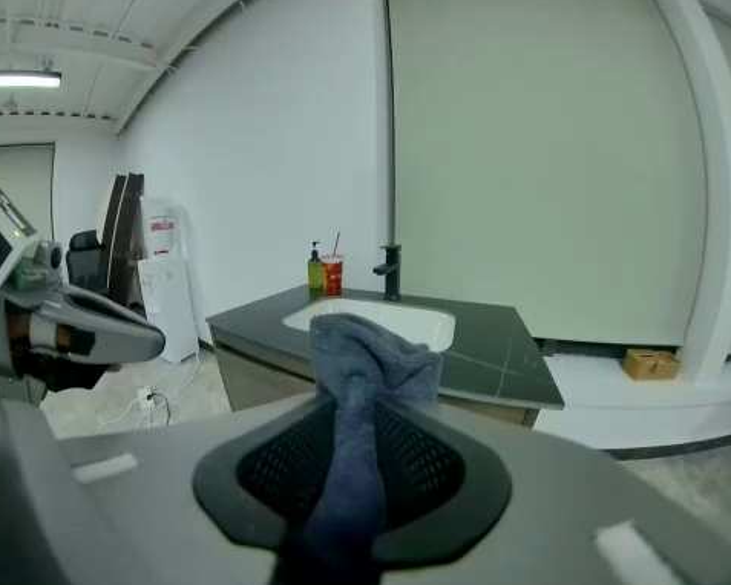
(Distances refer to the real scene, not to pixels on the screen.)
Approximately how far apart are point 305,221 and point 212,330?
634 mm

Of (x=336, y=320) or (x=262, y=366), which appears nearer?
(x=336, y=320)

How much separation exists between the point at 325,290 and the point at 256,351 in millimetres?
366

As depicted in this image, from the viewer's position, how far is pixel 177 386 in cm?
119.9

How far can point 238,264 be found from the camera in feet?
4.113

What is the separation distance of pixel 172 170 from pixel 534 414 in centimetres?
242.5

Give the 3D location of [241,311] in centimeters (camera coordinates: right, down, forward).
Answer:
(-36.9, 5.9, 63.1)

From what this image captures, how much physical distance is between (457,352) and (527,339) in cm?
20.4

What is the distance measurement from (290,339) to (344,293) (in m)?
0.367

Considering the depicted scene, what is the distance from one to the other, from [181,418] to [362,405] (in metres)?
1.468

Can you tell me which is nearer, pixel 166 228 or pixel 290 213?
pixel 290 213

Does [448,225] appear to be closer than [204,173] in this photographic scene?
Yes

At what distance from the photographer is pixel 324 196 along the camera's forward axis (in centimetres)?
94.2

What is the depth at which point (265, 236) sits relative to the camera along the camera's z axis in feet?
3.673

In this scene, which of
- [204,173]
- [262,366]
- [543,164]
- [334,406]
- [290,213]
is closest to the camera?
[334,406]

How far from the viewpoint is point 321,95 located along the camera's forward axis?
0.823 m

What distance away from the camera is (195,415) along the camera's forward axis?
1013 millimetres

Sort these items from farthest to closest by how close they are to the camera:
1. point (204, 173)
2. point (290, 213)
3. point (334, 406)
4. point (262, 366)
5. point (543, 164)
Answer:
point (204, 173) → point (290, 213) → point (543, 164) → point (262, 366) → point (334, 406)

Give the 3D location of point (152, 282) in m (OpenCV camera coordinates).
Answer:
(-1.526, -0.061, 1.282)

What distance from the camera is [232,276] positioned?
4.285 ft

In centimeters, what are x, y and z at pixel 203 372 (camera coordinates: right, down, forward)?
(-116.8, 59.1, 140.1)

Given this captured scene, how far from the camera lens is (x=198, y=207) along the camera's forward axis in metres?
1.313

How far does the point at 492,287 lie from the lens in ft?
2.763
